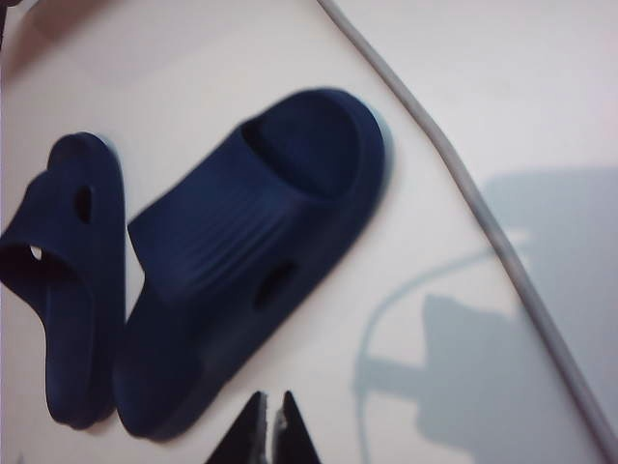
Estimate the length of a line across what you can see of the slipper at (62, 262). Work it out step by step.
Real size ≈ 27.0 cm
Edges: (62, 138), (62, 421)
Size in pixels = 421 - 138 = 283 px
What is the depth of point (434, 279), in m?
0.220
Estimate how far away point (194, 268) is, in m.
0.235
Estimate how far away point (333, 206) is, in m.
0.226
